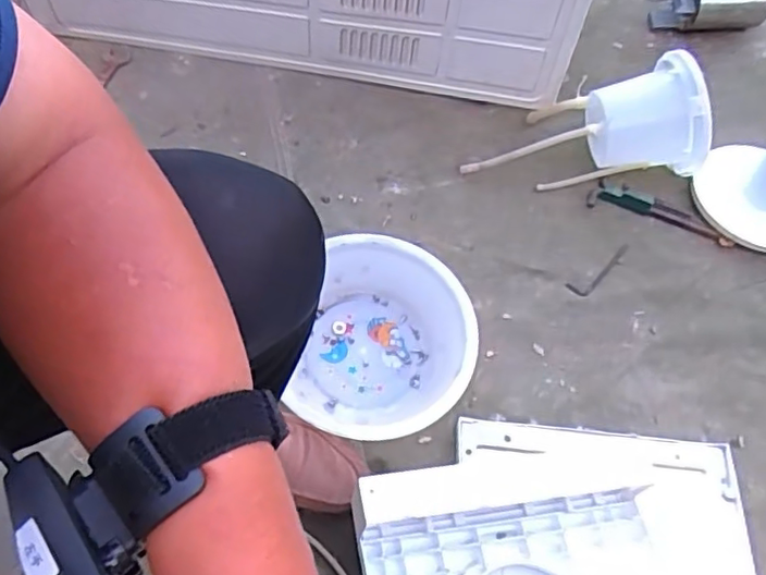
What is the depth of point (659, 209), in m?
0.91
